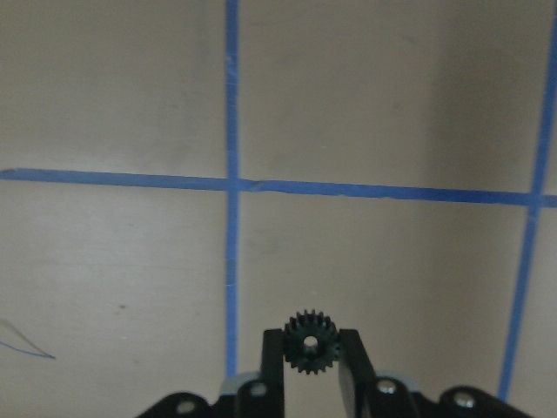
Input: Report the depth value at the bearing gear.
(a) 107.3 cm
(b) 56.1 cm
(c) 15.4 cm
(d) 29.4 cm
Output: (c) 15.4 cm
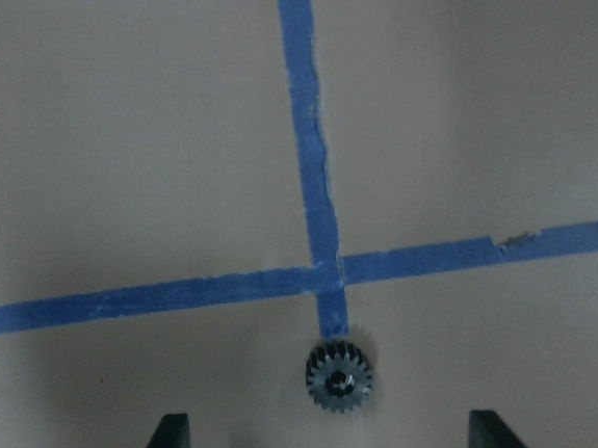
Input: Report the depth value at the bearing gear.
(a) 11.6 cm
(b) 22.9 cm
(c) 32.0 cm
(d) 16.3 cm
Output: (d) 16.3 cm
